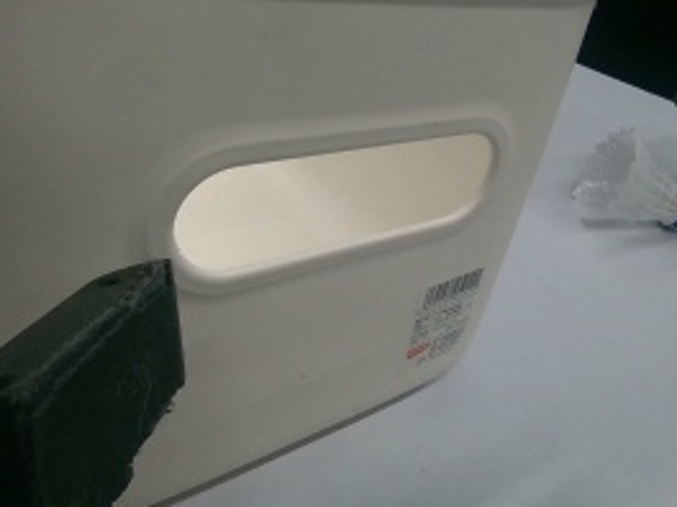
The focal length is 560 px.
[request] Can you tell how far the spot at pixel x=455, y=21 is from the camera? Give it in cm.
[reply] 12.4
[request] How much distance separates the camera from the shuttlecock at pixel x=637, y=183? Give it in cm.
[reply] 32.5
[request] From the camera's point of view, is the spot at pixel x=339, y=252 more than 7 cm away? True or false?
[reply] True.
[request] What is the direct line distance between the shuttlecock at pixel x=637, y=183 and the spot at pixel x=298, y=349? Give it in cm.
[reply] 26.5
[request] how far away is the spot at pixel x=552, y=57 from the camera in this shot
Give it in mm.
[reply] 151
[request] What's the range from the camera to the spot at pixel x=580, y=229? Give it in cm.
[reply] 34.4
